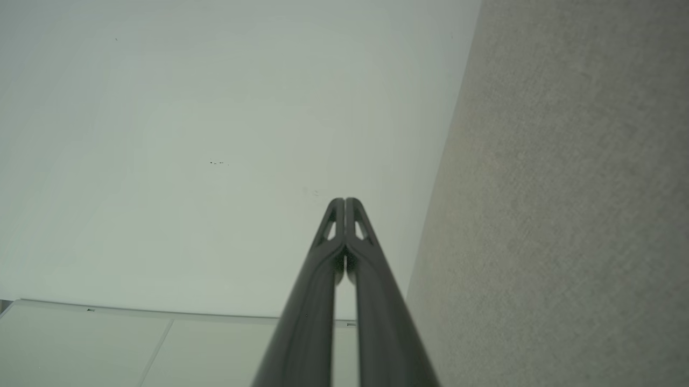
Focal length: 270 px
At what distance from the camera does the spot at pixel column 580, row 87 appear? 15.4 cm
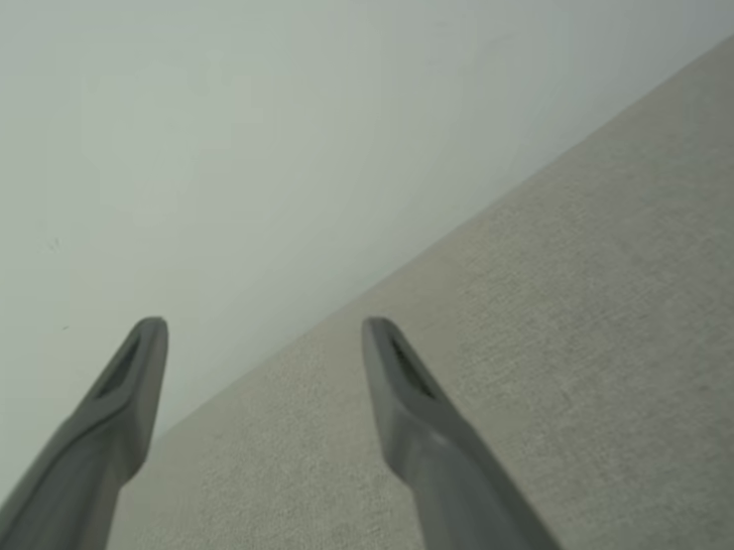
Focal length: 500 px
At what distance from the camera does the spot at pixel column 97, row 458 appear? 6.6 cm
